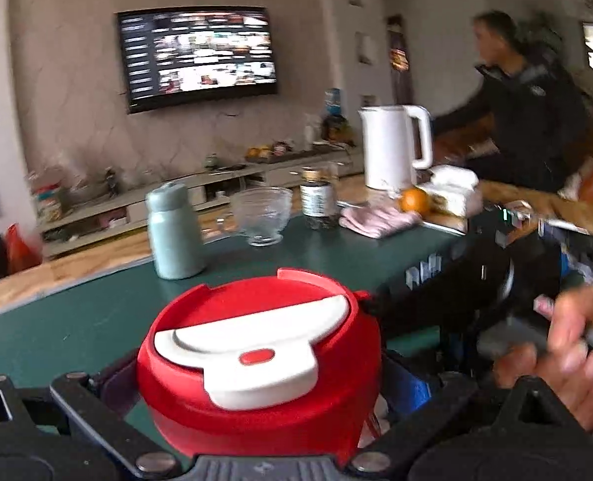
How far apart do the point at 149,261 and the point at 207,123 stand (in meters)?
1.966

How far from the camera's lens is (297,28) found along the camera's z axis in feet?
8.218

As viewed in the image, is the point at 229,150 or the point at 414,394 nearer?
the point at 414,394

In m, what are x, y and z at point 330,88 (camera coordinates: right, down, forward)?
(0.295, -1.234, 2.807)

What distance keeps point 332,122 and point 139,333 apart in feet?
8.933

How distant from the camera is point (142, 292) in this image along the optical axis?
49.0 centimetres

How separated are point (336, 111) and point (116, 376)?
299.3cm

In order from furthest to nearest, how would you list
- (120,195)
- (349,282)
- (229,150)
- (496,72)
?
(229,150), (120,195), (496,72), (349,282)

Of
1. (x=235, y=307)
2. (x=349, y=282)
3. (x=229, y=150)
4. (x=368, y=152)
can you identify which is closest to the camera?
(x=235, y=307)

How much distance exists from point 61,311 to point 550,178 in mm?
1585

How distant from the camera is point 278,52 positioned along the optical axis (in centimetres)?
247.9

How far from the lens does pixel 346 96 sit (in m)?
2.856

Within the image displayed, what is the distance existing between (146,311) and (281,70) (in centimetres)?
250.4

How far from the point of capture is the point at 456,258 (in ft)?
0.572

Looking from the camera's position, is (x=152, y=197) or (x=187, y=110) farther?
(x=187, y=110)

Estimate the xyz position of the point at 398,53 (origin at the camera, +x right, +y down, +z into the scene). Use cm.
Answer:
(117.8, -210.2, 365.4)

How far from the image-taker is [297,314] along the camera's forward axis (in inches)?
5.03

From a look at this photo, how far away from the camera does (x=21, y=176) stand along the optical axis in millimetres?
1669

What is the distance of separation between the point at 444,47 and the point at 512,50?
2.572 meters

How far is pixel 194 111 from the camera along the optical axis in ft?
7.466

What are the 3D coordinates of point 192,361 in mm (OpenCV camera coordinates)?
(-32, 37, 105)

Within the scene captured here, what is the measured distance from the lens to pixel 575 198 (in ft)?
3.710

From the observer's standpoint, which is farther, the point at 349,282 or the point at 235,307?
the point at 349,282
